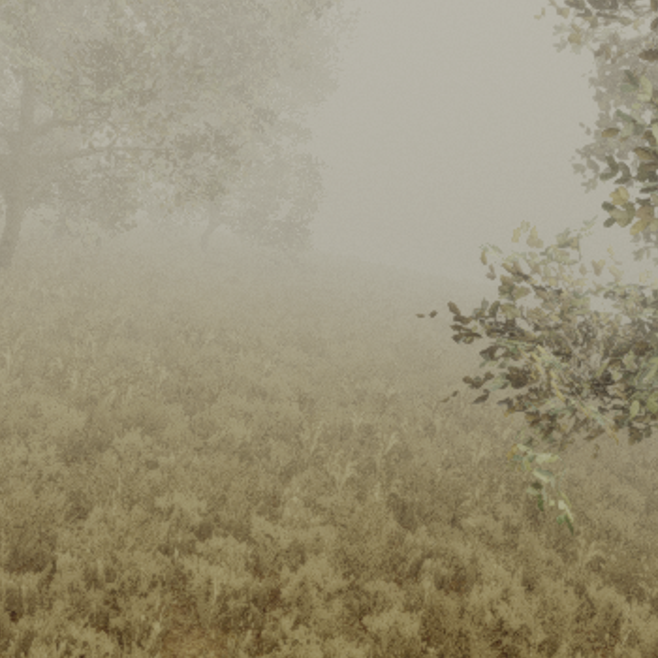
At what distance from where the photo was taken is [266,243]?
26000 mm

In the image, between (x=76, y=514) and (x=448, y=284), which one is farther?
(x=448, y=284)

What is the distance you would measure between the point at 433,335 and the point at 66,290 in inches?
417

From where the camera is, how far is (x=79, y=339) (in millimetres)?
10809

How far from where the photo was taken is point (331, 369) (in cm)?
1184

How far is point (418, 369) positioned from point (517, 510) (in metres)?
6.99

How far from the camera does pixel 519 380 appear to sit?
720cm

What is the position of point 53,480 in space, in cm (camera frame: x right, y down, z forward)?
(-291, 160, 677)

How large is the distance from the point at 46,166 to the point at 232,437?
36.7ft

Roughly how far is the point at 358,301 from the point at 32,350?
13812 mm

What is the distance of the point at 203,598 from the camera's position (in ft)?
17.3

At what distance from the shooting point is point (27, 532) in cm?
552

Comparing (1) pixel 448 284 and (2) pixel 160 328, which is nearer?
(2) pixel 160 328

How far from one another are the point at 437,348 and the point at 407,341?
85 centimetres

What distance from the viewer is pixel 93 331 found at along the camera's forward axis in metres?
10.8

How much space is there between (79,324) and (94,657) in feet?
28.9

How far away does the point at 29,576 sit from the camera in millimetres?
5247

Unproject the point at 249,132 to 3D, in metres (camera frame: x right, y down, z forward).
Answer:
(-2.20, -5.58, 17.04)

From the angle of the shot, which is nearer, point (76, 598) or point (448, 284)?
point (76, 598)

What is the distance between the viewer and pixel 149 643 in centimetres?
471

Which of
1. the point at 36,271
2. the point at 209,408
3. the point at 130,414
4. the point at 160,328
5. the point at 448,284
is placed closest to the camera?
the point at 130,414

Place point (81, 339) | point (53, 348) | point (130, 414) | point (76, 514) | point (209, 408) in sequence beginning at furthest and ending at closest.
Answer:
1. point (81, 339)
2. point (53, 348)
3. point (209, 408)
4. point (130, 414)
5. point (76, 514)
